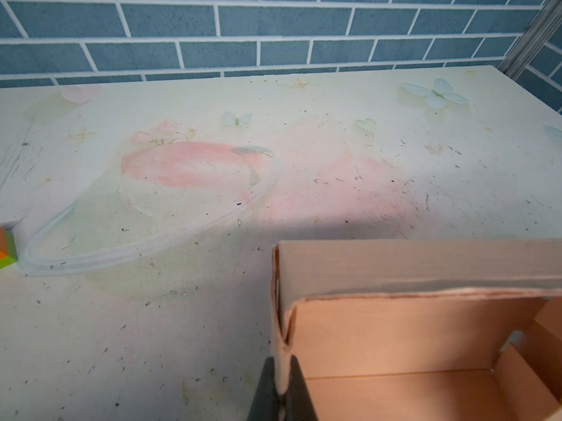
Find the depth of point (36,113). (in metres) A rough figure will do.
0.32 metres
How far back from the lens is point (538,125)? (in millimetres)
424 millimetres
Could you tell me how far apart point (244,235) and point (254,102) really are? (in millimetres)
231 millimetres
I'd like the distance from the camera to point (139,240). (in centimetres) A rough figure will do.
23 centimetres
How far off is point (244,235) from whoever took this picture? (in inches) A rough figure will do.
10 inches
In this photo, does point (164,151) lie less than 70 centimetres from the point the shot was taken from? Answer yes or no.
Yes
